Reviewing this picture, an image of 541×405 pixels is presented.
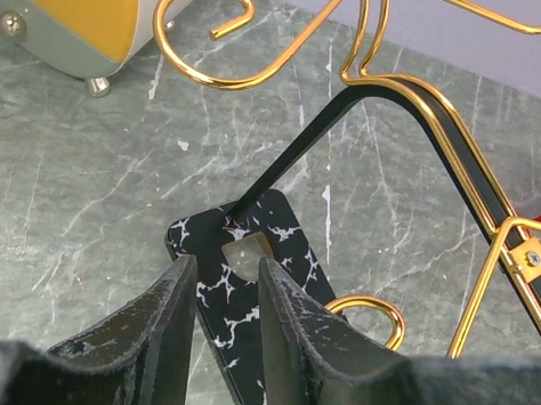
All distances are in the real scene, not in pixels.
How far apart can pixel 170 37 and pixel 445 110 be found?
0.400m

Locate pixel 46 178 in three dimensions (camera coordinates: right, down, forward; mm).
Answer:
(-216, -23, 412)

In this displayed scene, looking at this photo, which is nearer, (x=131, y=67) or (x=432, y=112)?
(x=432, y=112)

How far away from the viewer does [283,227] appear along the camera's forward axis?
0.474 metres

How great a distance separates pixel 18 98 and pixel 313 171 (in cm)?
33.1

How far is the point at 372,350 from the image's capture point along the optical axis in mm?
77

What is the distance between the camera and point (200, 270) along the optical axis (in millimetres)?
420

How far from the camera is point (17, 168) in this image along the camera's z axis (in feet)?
1.328

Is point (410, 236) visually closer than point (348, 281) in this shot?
No

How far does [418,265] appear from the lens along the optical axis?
0.551 m

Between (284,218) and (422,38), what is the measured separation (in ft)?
1.310

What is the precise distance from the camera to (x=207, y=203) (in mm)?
471

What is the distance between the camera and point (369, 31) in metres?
0.680

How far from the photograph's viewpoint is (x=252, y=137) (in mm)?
526

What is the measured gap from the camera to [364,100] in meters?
0.623

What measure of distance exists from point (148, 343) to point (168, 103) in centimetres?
44.9

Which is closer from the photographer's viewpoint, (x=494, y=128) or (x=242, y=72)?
(x=242, y=72)

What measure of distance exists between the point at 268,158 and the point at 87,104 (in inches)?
8.21

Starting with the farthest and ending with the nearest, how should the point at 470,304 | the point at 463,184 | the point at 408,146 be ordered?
1. the point at 408,146
2. the point at 463,184
3. the point at 470,304

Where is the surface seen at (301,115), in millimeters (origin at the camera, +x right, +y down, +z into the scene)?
(39, -109, 569)

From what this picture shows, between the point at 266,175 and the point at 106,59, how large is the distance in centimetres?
17.6

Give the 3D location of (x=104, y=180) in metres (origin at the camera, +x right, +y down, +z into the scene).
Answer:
(-0.166, -0.022, 0.435)

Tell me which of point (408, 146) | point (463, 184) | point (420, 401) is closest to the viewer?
point (420, 401)
